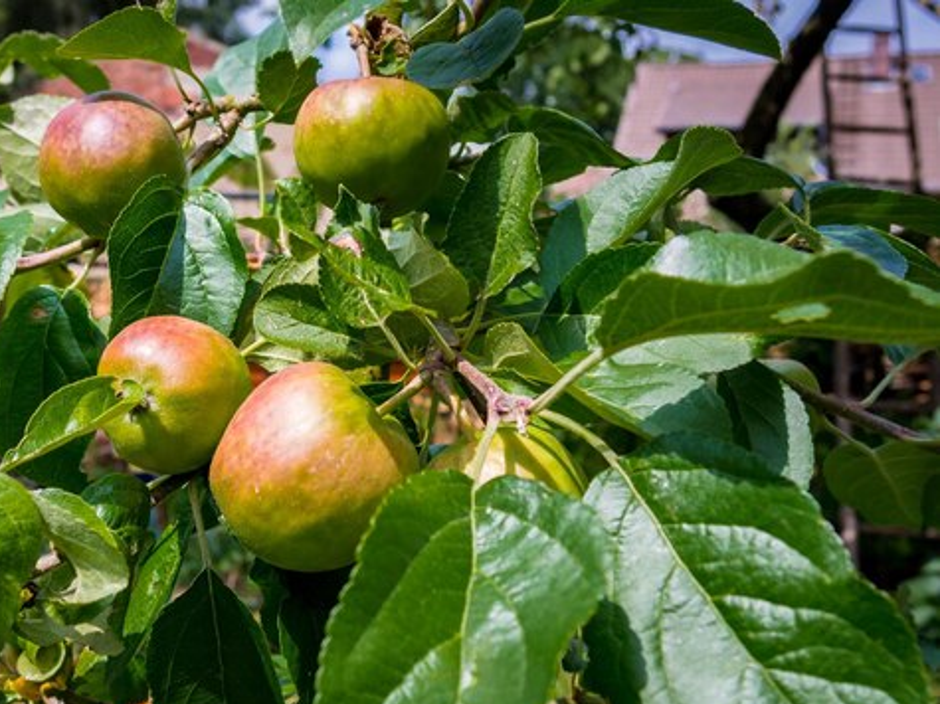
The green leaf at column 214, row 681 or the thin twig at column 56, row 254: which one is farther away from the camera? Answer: The thin twig
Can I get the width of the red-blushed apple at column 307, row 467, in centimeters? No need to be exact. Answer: 6 cm
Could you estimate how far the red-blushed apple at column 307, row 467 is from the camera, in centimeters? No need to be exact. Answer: 52 cm
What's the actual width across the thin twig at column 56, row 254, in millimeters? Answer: 6 mm
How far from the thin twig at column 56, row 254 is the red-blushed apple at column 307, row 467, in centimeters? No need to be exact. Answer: 21 cm
